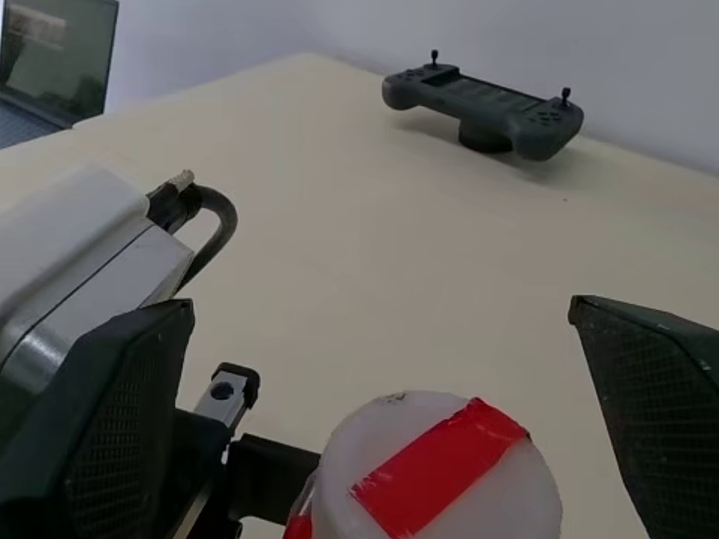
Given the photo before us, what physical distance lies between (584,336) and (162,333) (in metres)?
0.07

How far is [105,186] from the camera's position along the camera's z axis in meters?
0.12

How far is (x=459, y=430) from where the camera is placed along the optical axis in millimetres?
101

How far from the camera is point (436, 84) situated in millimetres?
659

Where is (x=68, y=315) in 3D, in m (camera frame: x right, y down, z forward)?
(-0.053, 0.008, 0.103)

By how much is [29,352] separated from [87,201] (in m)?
0.03

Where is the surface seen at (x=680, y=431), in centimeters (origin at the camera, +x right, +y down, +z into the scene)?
(4.0, 2.0, 7.6)

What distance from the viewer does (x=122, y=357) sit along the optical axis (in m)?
0.07

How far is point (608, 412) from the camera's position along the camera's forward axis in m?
0.09

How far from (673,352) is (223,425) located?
11.5 centimetres

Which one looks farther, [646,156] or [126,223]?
[646,156]

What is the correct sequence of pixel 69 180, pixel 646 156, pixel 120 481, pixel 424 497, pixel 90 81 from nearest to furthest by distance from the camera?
pixel 120 481, pixel 424 497, pixel 69 180, pixel 646 156, pixel 90 81

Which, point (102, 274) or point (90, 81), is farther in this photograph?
point (90, 81)

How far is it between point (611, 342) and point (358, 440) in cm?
4.3

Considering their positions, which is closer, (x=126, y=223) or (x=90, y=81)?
(x=126, y=223)

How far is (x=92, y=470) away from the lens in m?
0.06

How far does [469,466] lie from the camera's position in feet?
0.32

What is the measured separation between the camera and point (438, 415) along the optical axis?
0.10 m

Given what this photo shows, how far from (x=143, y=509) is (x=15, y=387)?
0.04 metres

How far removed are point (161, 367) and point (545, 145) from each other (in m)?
0.53

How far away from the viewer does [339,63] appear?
0.84 meters

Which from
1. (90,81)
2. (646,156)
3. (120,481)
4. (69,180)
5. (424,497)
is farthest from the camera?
(90,81)

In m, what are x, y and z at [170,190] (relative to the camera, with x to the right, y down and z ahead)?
(-0.048, -0.020, 0.146)
